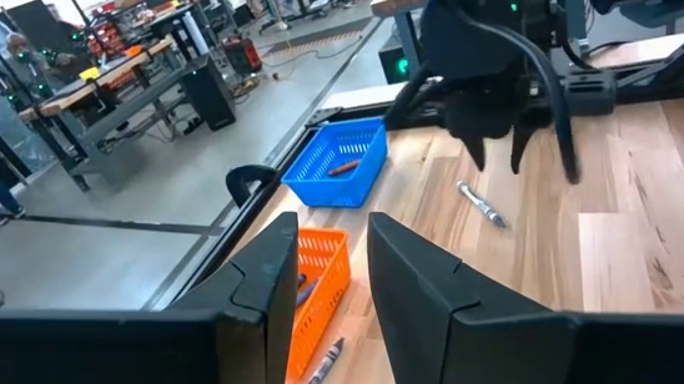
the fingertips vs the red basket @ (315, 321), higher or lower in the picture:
Higher.
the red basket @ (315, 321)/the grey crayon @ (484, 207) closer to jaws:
The red basket.
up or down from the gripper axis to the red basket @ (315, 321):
Down.
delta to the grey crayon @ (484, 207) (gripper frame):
Right 19.5 cm / down 14.4 cm / forward 30.9 cm.
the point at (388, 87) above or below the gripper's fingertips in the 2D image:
Above.
